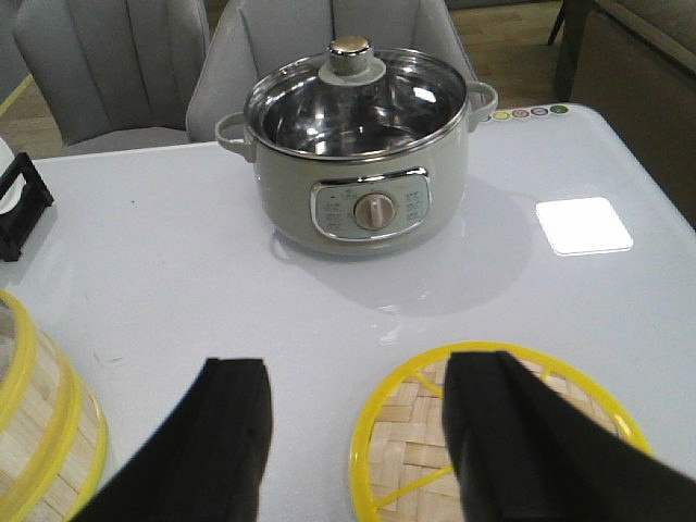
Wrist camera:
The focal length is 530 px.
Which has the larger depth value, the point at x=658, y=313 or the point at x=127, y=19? the point at x=127, y=19
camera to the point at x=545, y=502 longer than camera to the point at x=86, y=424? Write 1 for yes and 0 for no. 0
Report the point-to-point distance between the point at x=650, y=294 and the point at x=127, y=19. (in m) roughly 1.295 m
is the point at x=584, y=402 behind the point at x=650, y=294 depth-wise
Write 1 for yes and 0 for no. 0
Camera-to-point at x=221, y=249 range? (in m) roughly 0.631 m
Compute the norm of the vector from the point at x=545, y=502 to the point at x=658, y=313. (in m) roughly 0.514 m
